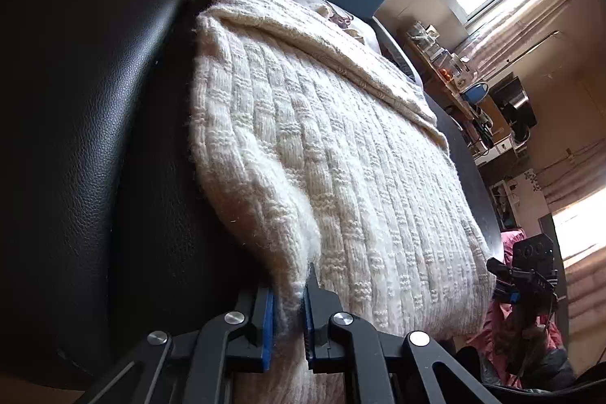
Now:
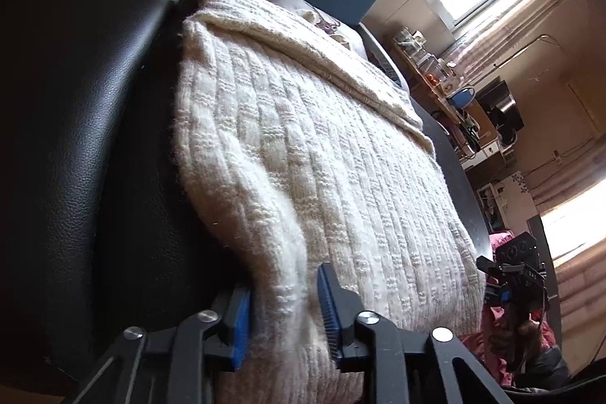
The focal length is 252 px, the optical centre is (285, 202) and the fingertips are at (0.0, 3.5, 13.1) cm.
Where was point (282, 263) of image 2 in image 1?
[300, 260]
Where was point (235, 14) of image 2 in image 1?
[249, 9]
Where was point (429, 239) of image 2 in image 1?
[442, 237]
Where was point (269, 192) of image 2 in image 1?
[286, 189]
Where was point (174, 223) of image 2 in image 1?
[191, 217]
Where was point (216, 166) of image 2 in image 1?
[232, 164]
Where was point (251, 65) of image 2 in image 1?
[267, 60]
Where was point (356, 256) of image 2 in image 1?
[370, 253]
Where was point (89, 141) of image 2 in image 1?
[104, 138]
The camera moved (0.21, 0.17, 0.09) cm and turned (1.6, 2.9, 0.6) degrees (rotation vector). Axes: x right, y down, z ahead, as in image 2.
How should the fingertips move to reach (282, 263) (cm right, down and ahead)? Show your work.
Match in image 1: (300, 260)
Lens distortion: small
Without the rotation = (300, 260) rotated by (-1.6, -2.9, -0.6) degrees = (288, 267)
Disparity in x = 288 − 282 = 6 px, too small to triangulate
Estimated depth ≈ 10.9 cm
Right of the camera = (x − centre x) × depth ÷ focal length = (282 − 285) × 10.9 ÷ 252 = -0.1 cm
Down from the camera = (y − centre y) × depth ÷ focal length = (263 − 202) × 10.9 ÷ 252 = 2.6 cm
From the fingertips = (right, down, depth) − fingertips = (-0.1, 2.6, 10.9) − (0.0, 3.5, 13.1) = (-0.1, -0.9, -2.2) cm
Between the fingers? maybe
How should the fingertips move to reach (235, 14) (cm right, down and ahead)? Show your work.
Match in image 1: (249, 9)
Lens distortion: too large to triangulate
Estimated depth ≈ 19.1 cm
Right of the camera ≈ -4.9 cm
Down from the camera ≈ -18.4 cm
From the fingertips = (right, down, depth) − fingertips = (-4.9, -18.4, 19.1) − (0.0, 3.5, 13.1) = (-4.9, -21.9, 6.0) cm
Between the fingers? no
